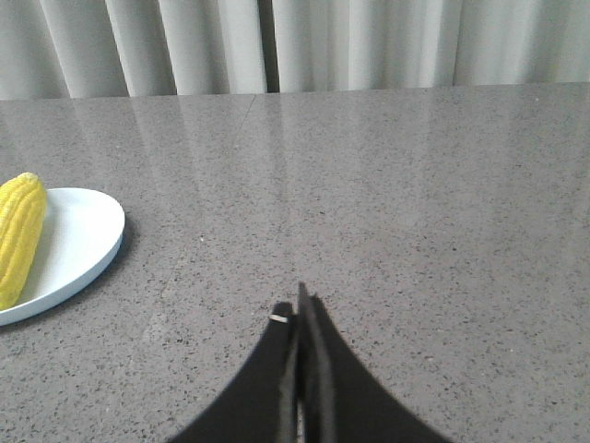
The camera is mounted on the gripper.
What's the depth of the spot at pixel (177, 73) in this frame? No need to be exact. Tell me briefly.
The spot at pixel (177, 73) is at a depth of 77 cm.

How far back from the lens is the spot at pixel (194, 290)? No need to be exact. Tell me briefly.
Looking through the camera, the spot at pixel (194, 290) is about 36 cm away.

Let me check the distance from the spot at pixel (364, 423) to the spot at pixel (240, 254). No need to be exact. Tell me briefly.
Between the spot at pixel (364, 423) and the spot at pixel (240, 254), the distance is 34 cm.

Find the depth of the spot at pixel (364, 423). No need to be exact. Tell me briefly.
The distance from the camera to the spot at pixel (364, 423) is 6 cm.

